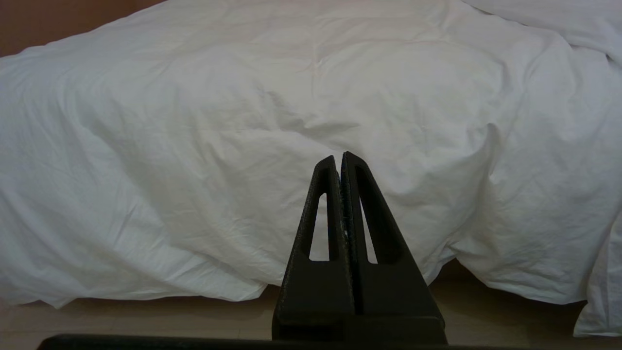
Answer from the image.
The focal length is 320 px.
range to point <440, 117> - 50.9 cm
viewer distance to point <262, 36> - 72.6 cm
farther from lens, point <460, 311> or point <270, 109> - point <460, 311>
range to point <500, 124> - 48.8 cm
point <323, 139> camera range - 52.2 cm
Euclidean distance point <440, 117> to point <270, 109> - 27.5 cm
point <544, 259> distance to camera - 56.0 cm
